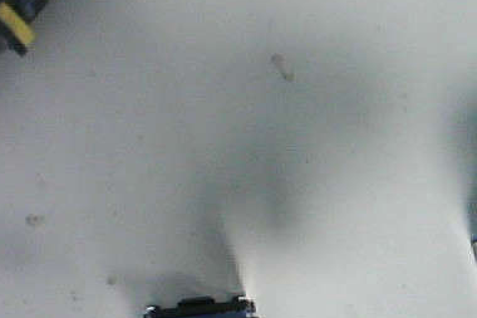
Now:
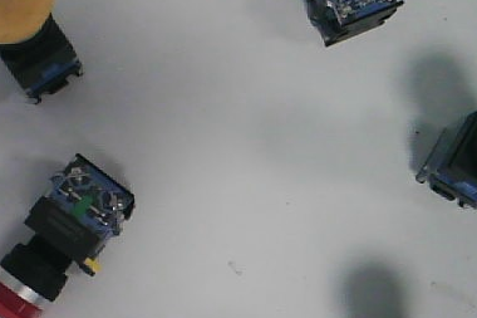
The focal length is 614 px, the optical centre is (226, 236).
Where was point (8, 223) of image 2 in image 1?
out of view
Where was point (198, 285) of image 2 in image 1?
[217, 96]
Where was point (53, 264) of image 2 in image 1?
out of view
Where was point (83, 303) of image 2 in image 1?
[10, 109]
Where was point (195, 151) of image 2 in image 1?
out of view
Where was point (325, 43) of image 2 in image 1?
out of view
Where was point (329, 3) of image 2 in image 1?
out of view
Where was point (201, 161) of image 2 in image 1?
out of view
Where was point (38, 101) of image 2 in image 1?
out of view
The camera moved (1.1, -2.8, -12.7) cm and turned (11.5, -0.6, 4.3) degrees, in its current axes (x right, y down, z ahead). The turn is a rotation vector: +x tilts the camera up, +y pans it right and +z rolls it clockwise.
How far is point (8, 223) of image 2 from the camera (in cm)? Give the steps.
In image 1: out of view, so can't triangulate
Estimated depth ≈ 29.7 cm
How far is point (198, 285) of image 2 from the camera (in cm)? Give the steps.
In image 1: (217, 96)
Lens distortion: small
Without the rotation = (217, 96) rotated by (-11.5, 0.6, -4.3) degrees = (218, 222)
Parallax in y = 222 − 285 = -63 px
Pixels from centre = 222 − 236 = -14 px
Depth = (focal length × move down − pixels from centre × move ahead) ÷ parallax = (614 × (-2.8) − (-14) × (-12.7)) ÷ (-63) = (-1719.2 − 177.8) ÷ (-63) = -1897 ÷ (-63) = 30.1 cm
